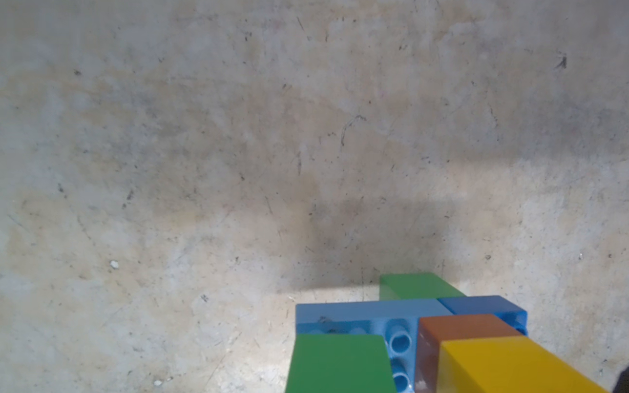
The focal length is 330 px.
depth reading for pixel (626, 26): 18 centimetres
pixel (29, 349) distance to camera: 16 centimetres
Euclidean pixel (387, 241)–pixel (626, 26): 17 centimetres
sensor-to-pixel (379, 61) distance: 17 centimetres
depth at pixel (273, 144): 17 centimetres
